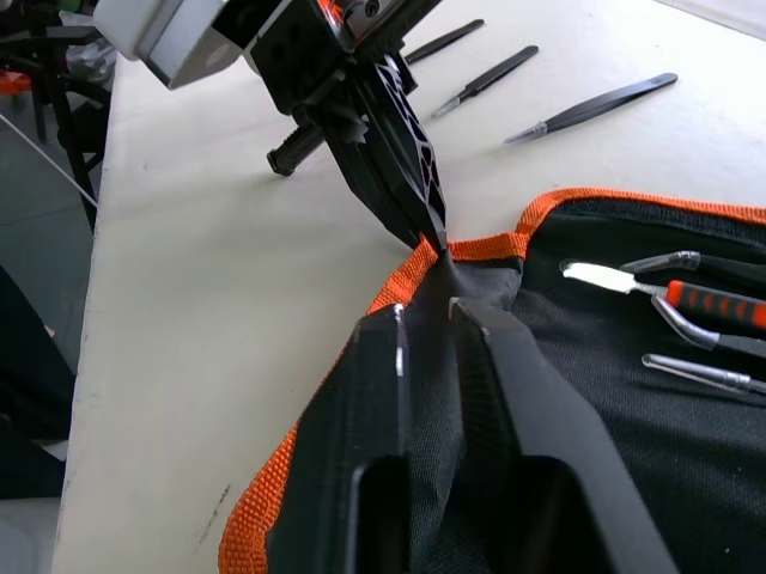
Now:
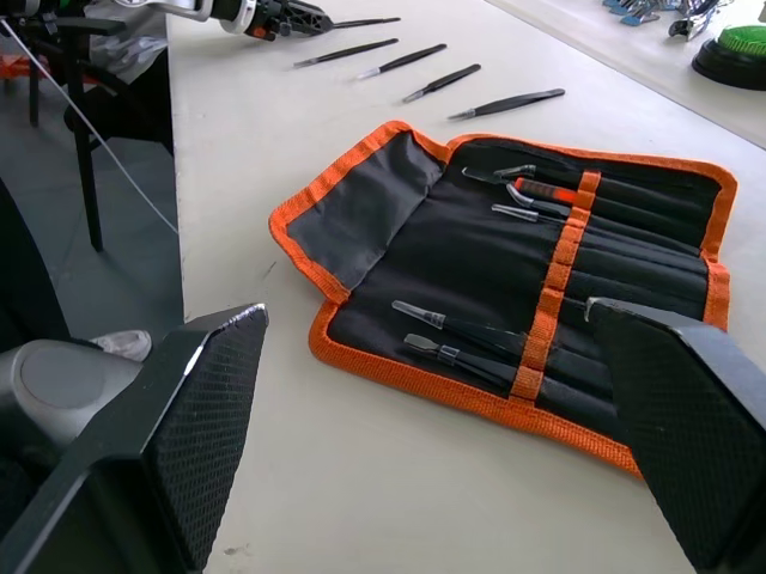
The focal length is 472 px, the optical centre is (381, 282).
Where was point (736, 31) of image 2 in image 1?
out of view
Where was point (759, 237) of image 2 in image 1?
out of view
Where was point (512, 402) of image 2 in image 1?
out of view
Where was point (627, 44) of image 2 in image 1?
out of view
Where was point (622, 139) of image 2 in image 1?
out of view
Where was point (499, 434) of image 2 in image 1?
out of view
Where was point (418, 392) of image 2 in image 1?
out of view
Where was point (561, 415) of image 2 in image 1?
out of view
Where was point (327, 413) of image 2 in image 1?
out of view
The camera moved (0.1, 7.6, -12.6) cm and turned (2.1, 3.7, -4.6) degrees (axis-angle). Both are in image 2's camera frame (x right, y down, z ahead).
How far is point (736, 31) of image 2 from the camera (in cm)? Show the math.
Same point in image 1: out of view, so can't triangulate
Depth: about 38.6 cm
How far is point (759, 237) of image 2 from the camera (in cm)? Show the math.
Same point in image 1: out of view, so can't triangulate
Depth: about 24.1 cm
